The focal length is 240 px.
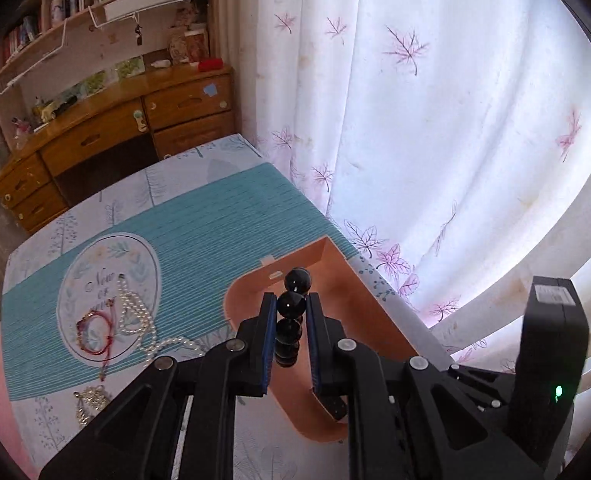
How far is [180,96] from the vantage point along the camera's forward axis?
2.186ft

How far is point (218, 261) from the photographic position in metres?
0.283

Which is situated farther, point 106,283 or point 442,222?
point 442,222

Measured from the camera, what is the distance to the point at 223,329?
23.3cm

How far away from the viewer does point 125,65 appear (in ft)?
2.437

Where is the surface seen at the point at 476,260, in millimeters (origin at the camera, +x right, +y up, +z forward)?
(231, -28, 238)

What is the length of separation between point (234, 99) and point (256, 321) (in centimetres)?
93.0

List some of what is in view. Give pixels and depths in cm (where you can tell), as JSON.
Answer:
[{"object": "wooden desk", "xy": [106, 127], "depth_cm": 57.9}, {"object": "pearl necklace", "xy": [137, 320]}, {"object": "orange tray", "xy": [256, 289], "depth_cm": 24.4}, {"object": "red cord bracelet", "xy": [96, 332]}, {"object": "white curtain", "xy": [433, 147], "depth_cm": 26.7}, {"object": "black bead bracelet", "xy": [292, 305]}]

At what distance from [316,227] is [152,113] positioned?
0.775m

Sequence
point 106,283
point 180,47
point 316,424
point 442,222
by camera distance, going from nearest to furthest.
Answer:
point 316,424 → point 106,283 → point 442,222 → point 180,47

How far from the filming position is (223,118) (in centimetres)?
82.5

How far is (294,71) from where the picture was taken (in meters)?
0.486

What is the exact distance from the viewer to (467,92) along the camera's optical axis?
0.625ft

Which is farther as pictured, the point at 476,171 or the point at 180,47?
the point at 180,47

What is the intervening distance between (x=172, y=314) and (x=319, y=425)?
0.650ft

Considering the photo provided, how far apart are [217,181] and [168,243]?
137 millimetres

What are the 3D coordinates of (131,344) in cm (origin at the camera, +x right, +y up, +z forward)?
(-18.8, -12.3, 20.6)

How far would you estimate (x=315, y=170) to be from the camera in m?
0.564
